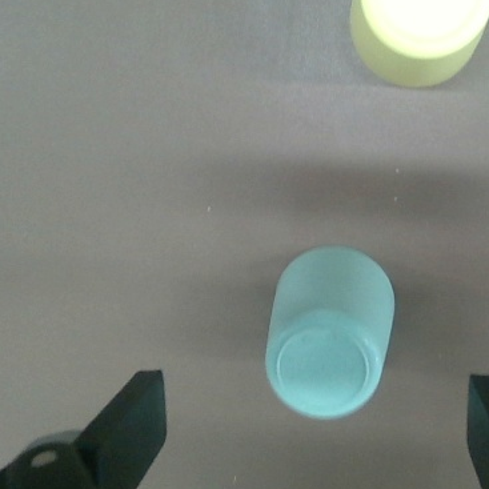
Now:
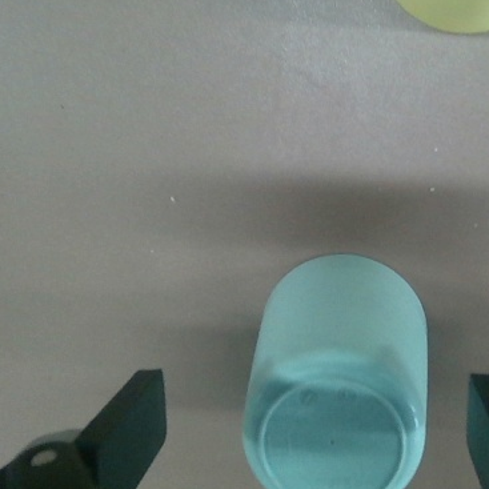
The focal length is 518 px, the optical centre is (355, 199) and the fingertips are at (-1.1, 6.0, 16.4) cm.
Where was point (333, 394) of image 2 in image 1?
[323, 337]
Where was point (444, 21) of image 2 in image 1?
[400, 81]
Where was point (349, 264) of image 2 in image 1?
[341, 254]
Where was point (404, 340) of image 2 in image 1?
[373, 306]
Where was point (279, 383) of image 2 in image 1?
[288, 330]
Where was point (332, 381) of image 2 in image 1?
[322, 329]
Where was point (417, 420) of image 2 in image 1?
[377, 354]
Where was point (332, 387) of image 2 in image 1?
[322, 332]
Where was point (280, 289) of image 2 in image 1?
[290, 270]
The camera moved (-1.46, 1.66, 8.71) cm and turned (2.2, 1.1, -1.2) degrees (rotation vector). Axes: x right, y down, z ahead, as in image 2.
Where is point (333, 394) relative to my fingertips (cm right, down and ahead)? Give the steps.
Match in image 1: (323, 337)
Lens distortion: small
Without the rotation = (323, 337) rotated by (-2.2, -1.1, 1.2) degrees = (309, 358)
Shift in y = 358 − 394 = -36 px
Pixels from centre = 358 − 199 = 159 px
Depth = (focal length × move down − pixels from centre × move ahead) / shift = (518 × 1.66 − 159 × 8.71) / (-36) = (859.88 − 1384.89) / (-36) = -525.01 / (-36) = 14.6 cm
Right of the camera = (x − centre x) × depth / focal length = (333 − 355) × 14.6 / 518 = -0.6 cm
Down from the camera = (y − centre y) × depth / focal length = (394 − 199) × 14.6 / 518 = 5.5 cm
Offset = (right, down, depth) − fingertips = (-0.6, 5.5, 14.6) − (-1.1, 6.0, 16.4) = (0.5, -0.5, -1.8) cm
Between the fingers? yes
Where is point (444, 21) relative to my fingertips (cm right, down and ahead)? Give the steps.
Match in image 1: (400, 81)
Lens distortion: small
Without the rotation = (400, 81) rotated by (-2.2, -1.1, 1.2) degrees = (392, 103)
Shift in y = 103 − 21 = 82 px
Pixels from centre = 103 − 199 = -96 px
Depth = (focal length × move down − pixels from centre × move ahead) / shift = (518 × 1.66 − (-96) × 8.71) / 82 = (859.88 − (-836.16)) / 82 = 1696.04 / 82 = 20.7 cm
Right of the camera = (x − centre x) × depth / focal length = (444 − 355) × 20.7 / 518 = 3.6 cm
Down from the camera = (y − centre y) × depth / focal length = (21 − 199) × 20.7 / 518 = -7.1 cm
Offset = (right, down, depth) − fingertips = (3.6, -7.1, 20.7) − (-1.1, 6.0, 16.4) = (4.7, -13.1, 4.3) cm
Between the fingers? no
